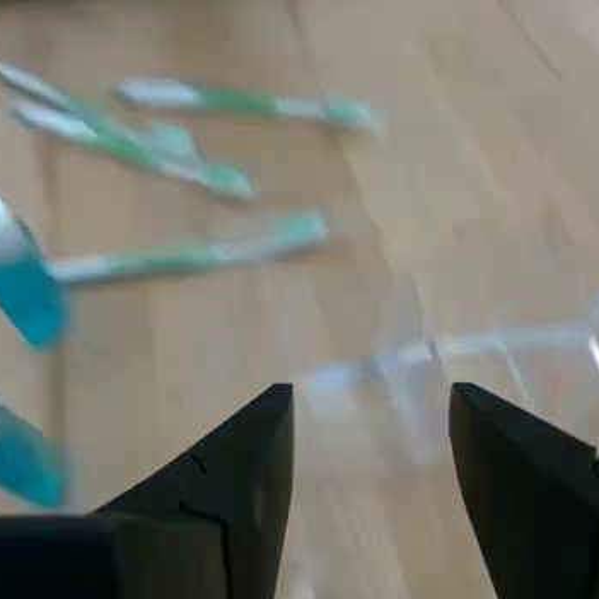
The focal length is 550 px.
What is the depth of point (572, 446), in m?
0.077
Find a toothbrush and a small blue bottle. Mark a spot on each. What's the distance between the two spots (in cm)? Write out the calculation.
Toothbrush: pixel (151, 93), depth ~ 38.6 cm
Small blue bottle: pixel (21, 287), depth ~ 25.1 cm
Difference across the image ~ 14.4 cm
Depth difference = 38.6 - 25.1 = 13.5 cm
Distance = sqrt(difference across the image**2 + depth difference**2) = sqrt(14.4**2 + 13.5**2) = 19.7 cm
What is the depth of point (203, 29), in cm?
43.1
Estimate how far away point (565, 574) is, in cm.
6.5
